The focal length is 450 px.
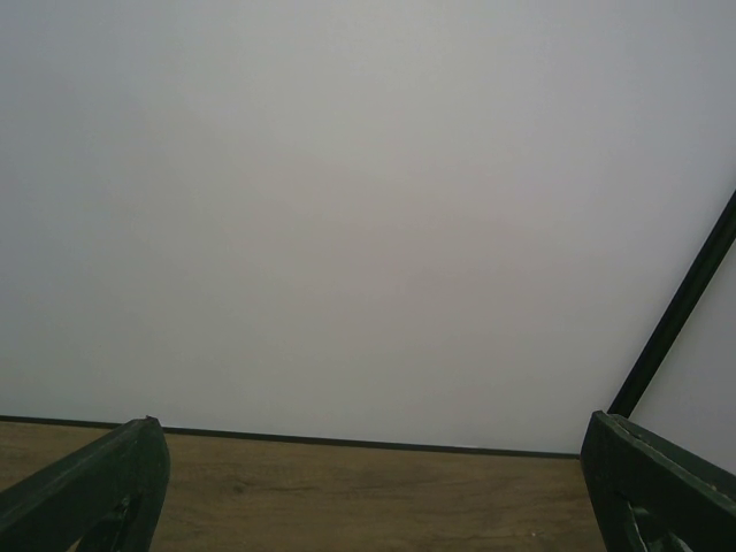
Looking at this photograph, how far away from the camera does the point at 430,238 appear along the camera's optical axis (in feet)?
2.160

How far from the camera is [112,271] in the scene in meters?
0.536

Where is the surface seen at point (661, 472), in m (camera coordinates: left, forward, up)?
(-0.045, 0.069, -0.030)

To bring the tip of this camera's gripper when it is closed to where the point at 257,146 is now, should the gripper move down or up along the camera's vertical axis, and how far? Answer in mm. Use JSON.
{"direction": "up", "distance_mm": 193}

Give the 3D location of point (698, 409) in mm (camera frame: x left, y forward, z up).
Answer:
(-596, 815, -238)

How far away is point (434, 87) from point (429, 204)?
0.152 meters

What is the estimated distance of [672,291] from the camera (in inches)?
34.13

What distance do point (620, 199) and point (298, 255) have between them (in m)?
0.539

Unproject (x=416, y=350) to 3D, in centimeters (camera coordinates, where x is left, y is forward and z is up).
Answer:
(-7.1, 72.6, -11.3)

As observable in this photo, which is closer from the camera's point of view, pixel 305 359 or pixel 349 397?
pixel 305 359

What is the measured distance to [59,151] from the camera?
0.473 m

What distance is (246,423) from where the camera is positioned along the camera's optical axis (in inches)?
26.52

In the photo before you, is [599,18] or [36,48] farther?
[599,18]

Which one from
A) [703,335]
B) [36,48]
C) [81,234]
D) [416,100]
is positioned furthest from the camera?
[703,335]

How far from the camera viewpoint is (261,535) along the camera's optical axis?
50.3 centimetres

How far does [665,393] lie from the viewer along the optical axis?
877mm

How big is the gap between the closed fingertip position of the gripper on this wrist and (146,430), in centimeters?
4.6

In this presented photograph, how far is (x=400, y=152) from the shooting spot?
594 mm

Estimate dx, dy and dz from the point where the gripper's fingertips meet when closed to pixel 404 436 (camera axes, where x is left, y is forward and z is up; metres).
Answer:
(-0.055, 0.691, -0.239)

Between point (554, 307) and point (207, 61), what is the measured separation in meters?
0.650

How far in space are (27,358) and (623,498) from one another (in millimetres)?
658

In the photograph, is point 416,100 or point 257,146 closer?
point 257,146

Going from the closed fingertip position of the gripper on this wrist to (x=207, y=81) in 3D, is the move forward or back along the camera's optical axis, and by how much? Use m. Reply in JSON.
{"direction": "forward", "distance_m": 0.396}

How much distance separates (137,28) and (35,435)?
47.2 cm

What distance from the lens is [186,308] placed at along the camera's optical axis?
0.582m

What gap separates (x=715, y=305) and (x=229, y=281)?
0.856 meters

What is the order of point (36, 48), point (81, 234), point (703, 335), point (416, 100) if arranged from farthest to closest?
point (703, 335) → point (416, 100) → point (81, 234) → point (36, 48)
